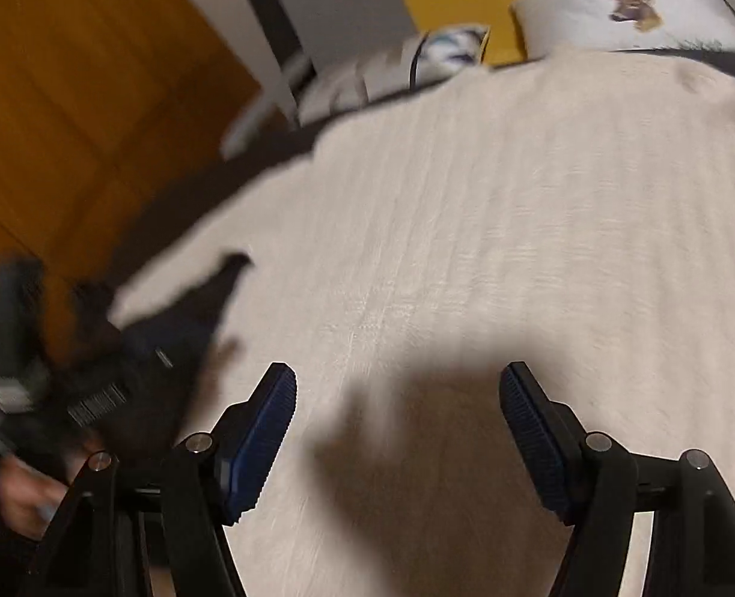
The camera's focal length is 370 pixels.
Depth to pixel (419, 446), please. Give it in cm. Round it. Roughly 16 cm.
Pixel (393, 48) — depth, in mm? 709 mm from the camera.
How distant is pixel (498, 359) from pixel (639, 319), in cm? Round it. I get 7 cm.
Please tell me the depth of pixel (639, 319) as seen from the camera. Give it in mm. Somewhere near 135 mm.
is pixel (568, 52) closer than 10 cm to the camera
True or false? false
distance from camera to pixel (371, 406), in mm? Its depth is about 190 mm.
